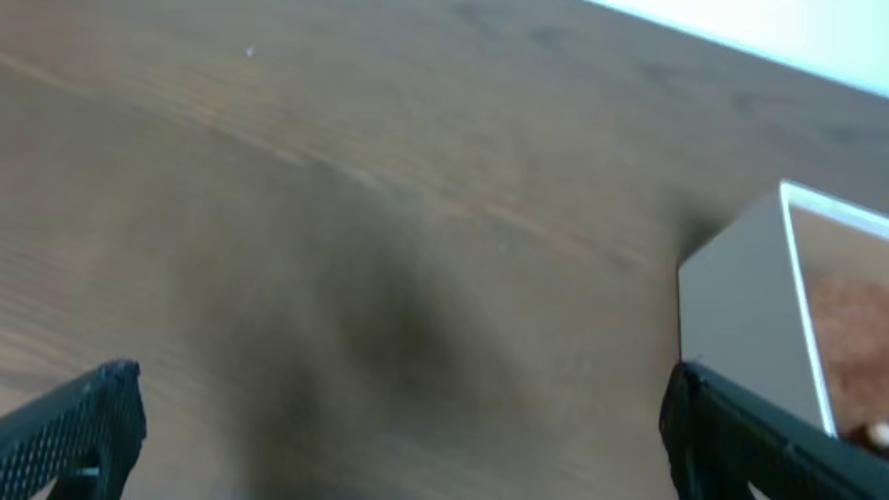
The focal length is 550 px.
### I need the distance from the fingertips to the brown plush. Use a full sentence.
The separation between the fingertips and the brown plush measures 31.8 cm.

